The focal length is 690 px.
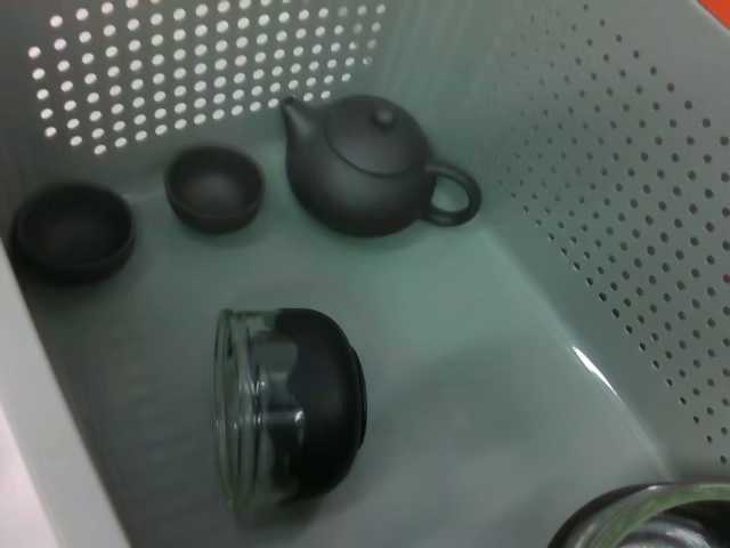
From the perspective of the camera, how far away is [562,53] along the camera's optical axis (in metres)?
0.301

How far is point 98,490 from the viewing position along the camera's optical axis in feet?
0.425

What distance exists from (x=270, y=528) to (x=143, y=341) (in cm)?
9.7

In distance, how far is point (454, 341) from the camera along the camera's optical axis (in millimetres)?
341

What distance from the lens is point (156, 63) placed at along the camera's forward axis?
0.964 feet

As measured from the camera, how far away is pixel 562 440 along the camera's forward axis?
326mm

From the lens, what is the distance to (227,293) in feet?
1.066

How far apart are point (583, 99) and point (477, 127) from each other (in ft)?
0.221

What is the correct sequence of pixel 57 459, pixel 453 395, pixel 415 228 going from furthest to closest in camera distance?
pixel 415 228 > pixel 453 395 > pixel 57 459

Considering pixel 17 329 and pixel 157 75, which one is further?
pixel 157 75

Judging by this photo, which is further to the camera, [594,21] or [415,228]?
[415,228]

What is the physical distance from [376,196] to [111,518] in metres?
0.225

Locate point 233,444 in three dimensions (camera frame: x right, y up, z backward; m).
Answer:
(-0.048, -0.058, -0.240)

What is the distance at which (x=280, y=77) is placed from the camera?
337 millimetres

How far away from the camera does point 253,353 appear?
24.1 cm

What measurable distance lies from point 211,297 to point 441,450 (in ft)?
0.415

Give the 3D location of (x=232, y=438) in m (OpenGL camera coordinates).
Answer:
(-0.048, -0.056, -0.240)

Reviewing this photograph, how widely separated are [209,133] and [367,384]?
0.146 meters

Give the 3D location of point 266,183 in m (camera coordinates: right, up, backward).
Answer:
(-0.055, 0.049, -0.362)

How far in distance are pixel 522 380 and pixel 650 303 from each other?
0.069 meters

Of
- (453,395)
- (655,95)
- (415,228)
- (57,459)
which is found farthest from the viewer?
(415,228)

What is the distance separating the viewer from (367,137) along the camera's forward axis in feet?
1.071
